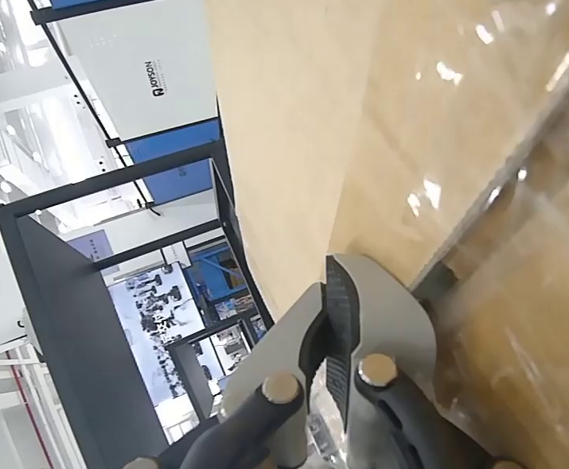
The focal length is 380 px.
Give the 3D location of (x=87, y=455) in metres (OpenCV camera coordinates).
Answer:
(-0.278, 0.314, 0.548)

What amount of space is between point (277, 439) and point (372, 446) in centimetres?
2.3

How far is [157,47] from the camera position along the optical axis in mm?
2660

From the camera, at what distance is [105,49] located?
251.1 centimetres

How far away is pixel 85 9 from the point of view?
2.271 m

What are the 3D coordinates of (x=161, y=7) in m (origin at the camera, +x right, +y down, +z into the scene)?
(-0.731, -1.306, 2.451)

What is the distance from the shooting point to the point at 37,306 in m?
0.592

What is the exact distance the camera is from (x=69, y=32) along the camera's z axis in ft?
7.663

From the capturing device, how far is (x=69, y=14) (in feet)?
7.397

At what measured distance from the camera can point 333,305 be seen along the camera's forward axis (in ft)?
0.365

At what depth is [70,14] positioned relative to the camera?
225.4 cm

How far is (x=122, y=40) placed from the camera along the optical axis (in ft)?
8.236

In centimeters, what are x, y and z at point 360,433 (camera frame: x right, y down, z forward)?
(1.7, 5.0, 8.8)
